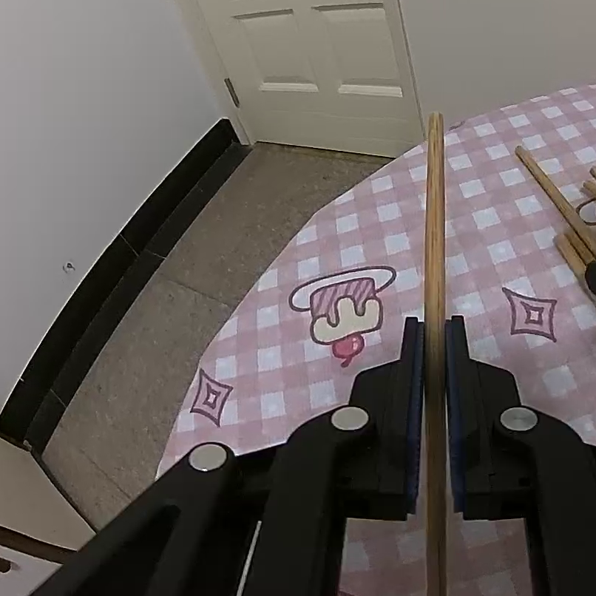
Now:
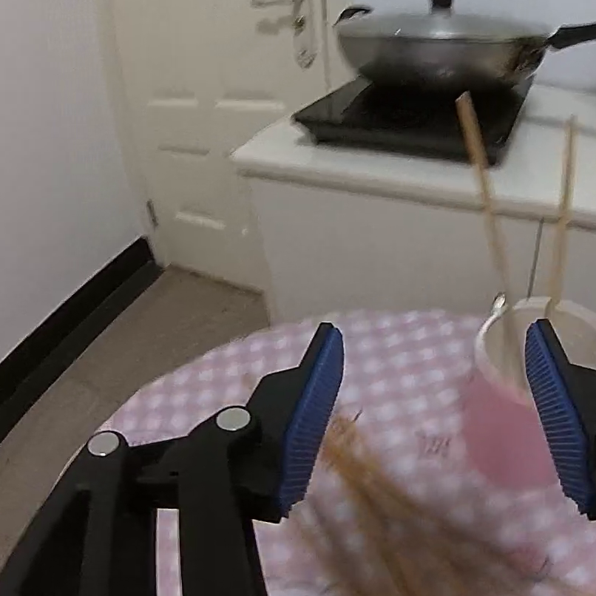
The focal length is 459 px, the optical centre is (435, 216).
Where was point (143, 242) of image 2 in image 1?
[225, 124]
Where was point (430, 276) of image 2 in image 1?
out of view
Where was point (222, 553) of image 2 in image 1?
on the gripper
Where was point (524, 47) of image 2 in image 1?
out of view
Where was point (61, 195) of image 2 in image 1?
[130, 90]
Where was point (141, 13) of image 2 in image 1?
out of view
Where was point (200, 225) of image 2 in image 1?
[288, 93]
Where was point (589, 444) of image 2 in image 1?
on the gripper
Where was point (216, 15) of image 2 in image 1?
out of view
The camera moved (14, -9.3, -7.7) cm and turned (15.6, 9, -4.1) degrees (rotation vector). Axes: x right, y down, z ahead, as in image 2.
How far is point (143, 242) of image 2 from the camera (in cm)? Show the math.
In image 1: (225, 124)
Lens distortion: too large to triangulate
Estimated depth ≈ 152.6 cm
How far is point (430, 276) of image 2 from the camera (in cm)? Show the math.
In image 1: out of view, so can't triangulate
Estimated depth ≈ 55.4 cm
